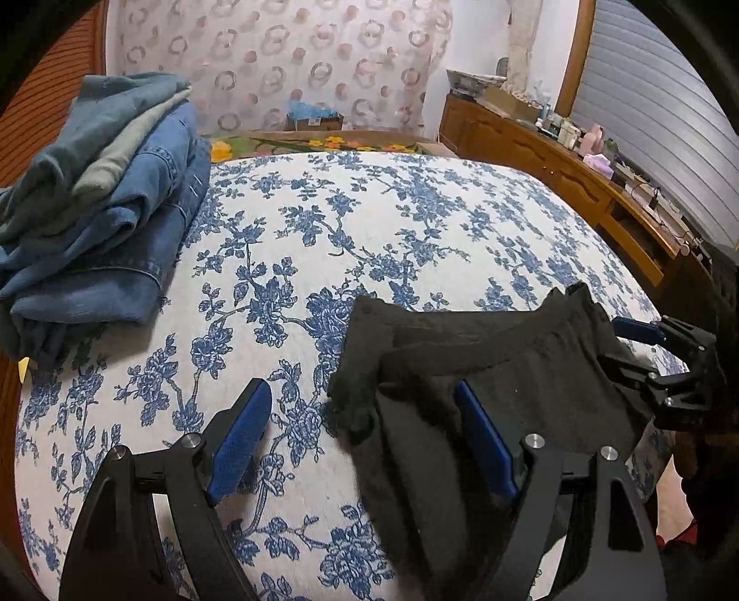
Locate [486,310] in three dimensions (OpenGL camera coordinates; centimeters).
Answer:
(8.2, 0.1, -17.7)

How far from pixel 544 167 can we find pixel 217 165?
4.824 ft

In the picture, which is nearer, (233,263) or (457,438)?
(457,438)

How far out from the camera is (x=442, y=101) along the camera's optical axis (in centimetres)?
162.6

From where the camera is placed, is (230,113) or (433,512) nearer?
(433,512)

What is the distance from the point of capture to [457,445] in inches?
4.03

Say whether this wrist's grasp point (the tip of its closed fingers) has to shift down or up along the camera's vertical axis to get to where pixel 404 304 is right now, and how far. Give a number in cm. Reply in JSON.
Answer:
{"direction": "up", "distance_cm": 3.9}

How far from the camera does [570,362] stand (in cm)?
14.3

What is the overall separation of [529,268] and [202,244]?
26.4 centimetres

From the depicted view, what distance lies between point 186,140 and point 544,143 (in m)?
1.55

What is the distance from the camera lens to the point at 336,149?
3.251ft

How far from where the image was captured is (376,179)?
0.898ft

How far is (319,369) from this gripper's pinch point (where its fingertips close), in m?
0.02

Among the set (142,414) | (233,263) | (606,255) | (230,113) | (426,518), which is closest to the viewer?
(426,518)

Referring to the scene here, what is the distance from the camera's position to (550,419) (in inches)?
4.70

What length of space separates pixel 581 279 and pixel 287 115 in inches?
73.81

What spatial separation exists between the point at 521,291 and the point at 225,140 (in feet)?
4.09

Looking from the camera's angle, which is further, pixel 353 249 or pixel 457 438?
pixel 353 249

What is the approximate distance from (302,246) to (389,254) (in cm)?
6.2

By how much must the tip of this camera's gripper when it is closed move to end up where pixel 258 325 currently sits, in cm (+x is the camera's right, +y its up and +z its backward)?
(-5.7, 2.7, -1.9)

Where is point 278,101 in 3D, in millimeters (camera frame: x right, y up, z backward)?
(-527, 1318, -1382)

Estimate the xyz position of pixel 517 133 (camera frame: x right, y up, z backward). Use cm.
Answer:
(84.9, 97.9, -118.5)

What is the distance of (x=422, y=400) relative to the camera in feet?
0.37

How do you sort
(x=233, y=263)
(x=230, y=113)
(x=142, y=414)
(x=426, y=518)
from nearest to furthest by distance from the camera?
(x=426, y=518), (x=142, y=414), (x=233, y=263), (x=230, y=113)

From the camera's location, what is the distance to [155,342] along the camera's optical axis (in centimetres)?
13.2

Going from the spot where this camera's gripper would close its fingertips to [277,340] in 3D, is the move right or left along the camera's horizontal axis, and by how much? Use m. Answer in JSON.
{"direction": "left", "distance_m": 0.044}

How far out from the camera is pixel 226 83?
117.7 cm
